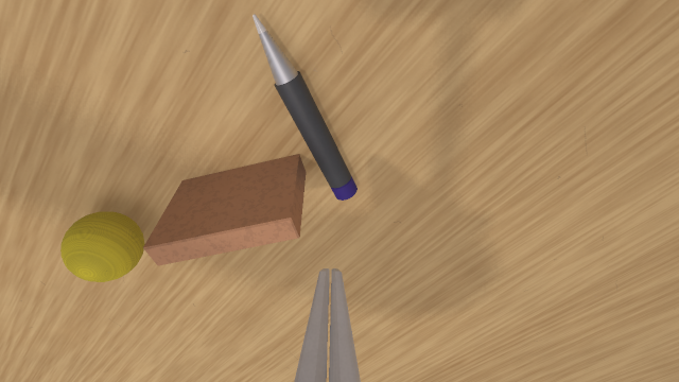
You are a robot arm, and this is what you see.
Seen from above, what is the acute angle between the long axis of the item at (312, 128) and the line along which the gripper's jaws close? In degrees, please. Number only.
65
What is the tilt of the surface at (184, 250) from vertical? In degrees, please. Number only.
90
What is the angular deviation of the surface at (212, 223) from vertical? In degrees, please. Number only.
0
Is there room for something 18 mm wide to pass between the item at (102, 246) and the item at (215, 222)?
yes
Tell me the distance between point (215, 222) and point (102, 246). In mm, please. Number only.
80
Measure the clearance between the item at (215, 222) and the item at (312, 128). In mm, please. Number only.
9
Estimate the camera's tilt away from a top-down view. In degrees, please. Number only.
36
